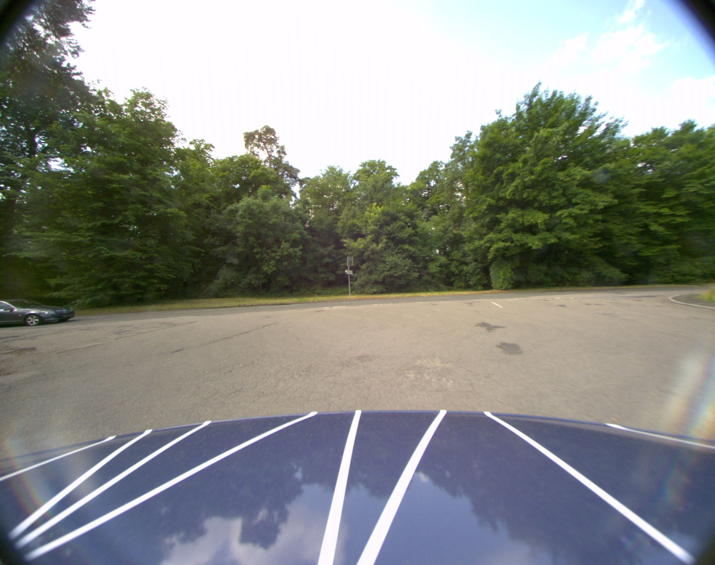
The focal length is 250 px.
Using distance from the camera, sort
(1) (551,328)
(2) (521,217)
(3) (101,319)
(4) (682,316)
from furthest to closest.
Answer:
(2) (521,217) > (3) (101,319) > (4) (682,316) > (1) (551,328)

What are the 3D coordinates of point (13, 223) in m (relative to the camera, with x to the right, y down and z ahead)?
(-25.57, -4.58, 18.61)

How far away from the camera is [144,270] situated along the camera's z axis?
21.4 metres

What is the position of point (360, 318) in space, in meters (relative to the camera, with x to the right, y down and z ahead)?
(0.09, 1.45, 10.91)

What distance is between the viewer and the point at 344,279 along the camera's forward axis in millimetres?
38907

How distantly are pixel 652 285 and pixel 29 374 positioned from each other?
46576 mm

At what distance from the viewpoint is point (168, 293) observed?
2850cm

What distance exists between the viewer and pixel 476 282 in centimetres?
3092

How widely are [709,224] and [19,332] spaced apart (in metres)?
52.8

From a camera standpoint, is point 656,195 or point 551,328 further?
point 656,195

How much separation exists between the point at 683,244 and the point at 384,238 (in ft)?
104

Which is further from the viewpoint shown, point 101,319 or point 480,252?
point 480,252

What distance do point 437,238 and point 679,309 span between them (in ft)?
75.3

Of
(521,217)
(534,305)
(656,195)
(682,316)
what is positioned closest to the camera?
(682,316)

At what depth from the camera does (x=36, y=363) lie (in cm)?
701

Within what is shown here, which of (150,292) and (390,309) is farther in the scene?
(150,292)

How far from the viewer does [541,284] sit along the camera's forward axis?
29.1 meters

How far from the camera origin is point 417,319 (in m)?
9.99

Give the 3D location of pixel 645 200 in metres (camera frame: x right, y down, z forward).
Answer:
(33.18, -9.77, 29.11)

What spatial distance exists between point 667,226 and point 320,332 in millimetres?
38736

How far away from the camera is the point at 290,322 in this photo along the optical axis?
10929 mm

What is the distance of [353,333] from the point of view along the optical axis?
26.1 ft

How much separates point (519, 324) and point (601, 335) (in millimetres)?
2017
